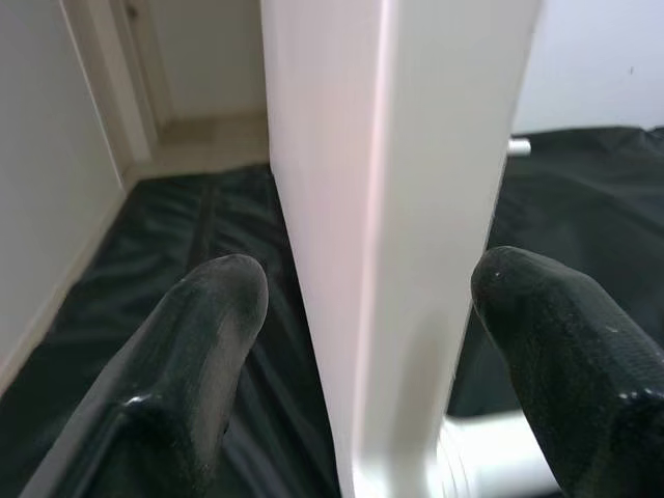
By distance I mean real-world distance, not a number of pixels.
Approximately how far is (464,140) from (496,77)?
17mm

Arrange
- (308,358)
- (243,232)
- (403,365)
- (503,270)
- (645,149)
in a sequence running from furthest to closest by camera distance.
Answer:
(645,149)
(243,232)
(308,358)
(403,365)
(503,270)

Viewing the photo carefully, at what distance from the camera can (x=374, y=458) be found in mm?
181

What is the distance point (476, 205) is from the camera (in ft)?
0.413

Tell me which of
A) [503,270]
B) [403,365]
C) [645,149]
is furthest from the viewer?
[645,149]

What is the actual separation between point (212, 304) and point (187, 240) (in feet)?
1.386

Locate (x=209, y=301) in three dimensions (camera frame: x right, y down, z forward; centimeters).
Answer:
(-2.2, 0.9, 7.4)

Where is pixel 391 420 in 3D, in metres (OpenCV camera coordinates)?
(0.024, 0.070, 0.172)

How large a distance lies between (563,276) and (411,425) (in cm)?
12.2

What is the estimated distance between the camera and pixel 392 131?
0.112 m

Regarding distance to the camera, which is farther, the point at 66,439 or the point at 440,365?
the point at 440,365

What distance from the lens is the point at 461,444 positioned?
0.202 meters

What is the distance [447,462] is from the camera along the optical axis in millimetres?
196

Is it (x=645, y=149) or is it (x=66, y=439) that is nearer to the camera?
(x=66, y=439)

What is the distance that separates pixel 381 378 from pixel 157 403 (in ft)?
0.370

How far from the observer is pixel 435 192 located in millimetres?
122

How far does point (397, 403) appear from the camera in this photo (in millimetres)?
167

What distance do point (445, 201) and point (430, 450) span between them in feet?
0.401

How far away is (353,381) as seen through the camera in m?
0.167

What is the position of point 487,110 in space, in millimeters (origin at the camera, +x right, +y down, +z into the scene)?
(41, -37, 112)

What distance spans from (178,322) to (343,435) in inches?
6.14

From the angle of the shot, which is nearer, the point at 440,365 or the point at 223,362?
the point at 223,362

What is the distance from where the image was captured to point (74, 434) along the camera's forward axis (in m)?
0.056
